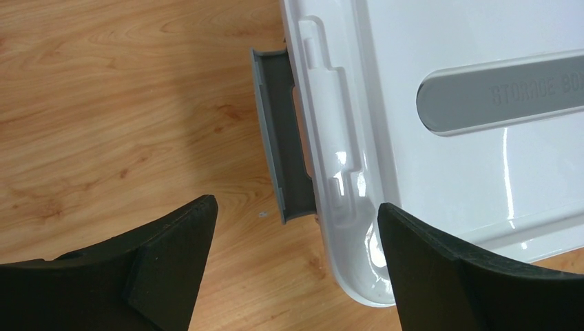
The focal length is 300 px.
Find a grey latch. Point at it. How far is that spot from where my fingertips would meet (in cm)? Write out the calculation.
Where the fingertips would meet: at (295, 205), depth: about 14.9 cm
Grey latch: at (281, 166), depth: about 17.4 cm
Forward = object depth - fingertip depth = 17.4 - 14.9 = 2.5 cm
Right of the fingertips: about -0.9 cm
Down from the fingertips: about -2.0 cm
Distance = sqrt(forward^2 + right^2 + down^2) = sqrt(2.5^2 + (-0.9)^2 + (-2.0)^2) = 3.3 cm
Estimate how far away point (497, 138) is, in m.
0.171
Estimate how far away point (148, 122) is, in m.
0.278
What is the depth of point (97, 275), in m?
0.062
